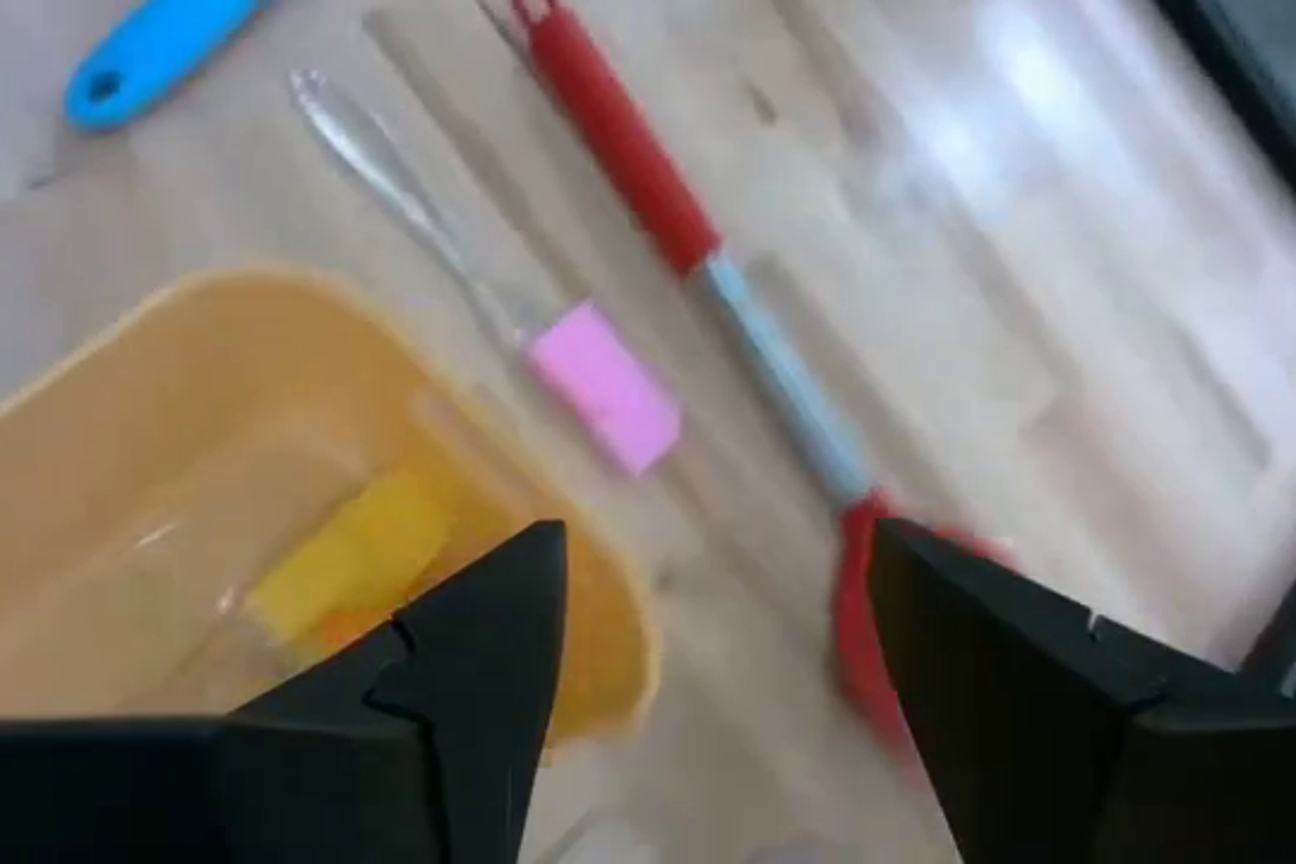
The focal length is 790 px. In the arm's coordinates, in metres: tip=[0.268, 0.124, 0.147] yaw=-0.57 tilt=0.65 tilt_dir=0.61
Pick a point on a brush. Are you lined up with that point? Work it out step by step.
Brush: at (596, 382)
Spot straight below the gripper: (607, 587)
Error right in the image ≈ 0.010 m
Error up in the image ≈ 0.075 m
Image right, in the arm's axes = (cos(yaw), sin(yaw)) = (cos(-0.57), sin(-0.57)) = (0.842, -0.540)
Image up, in the arm's axes = (-sin(yaw), cos(yaw)) = (0.540, 0.842)
Move = error right × image right + error up × image up = 0.010 × (0.842, -0.540) + 0.075 × (0.540, 0.842) = (0.049, 0.058) m
Goal = tip + move = (0.268, 0.124) + (0.049, 0.058) = (0.317, 0.182) m
Distance to move = √(0.049² + 0.058²) = 0.076 m
Lined up (within 0.02 m)? 0.076 ≥ 0.02, so no
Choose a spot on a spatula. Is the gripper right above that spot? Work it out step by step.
Spatula: at (692, 241)
Spot straight below the gripper: (607, 587)
Error right in the image ≈ 0.046 m
Error up in the image ≈ 0.135 m
Image right, in the arm's axes = (cos(yaw), sin(yaw)) = (cos(-0.57), sin(-0.57)) = (0.842, -0.540)
Image up, in the arm's axes = (-sin(yaw), cos(yaw)) = (0.540, 0.842)
Move = error right × image right + error up × image up = 0.046 × (0.842, -0.540) + 0.135 × (0.540, 0.842) = (0.112, 0.089) m
Goal = tip + move = (0.268, 0.124) + (0.112, 0.089) = (0.380, 0.213) m
Distance to move = √(0.112² + 0.089²) = 0.143 m
Lined up (within 0.02 m)? 0.143 ≥ 0.02, so no
